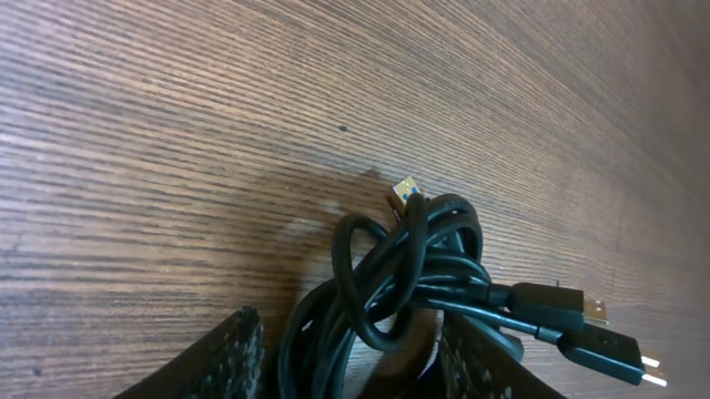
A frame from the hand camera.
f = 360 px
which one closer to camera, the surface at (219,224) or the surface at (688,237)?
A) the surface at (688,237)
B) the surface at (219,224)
B)
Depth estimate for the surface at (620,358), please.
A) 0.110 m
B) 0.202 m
A)
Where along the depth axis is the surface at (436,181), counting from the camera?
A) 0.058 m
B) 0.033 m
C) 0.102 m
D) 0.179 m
D)
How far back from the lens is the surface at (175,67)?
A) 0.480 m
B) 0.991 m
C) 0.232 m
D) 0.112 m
D)
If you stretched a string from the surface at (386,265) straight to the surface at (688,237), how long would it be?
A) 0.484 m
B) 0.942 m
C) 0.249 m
A)
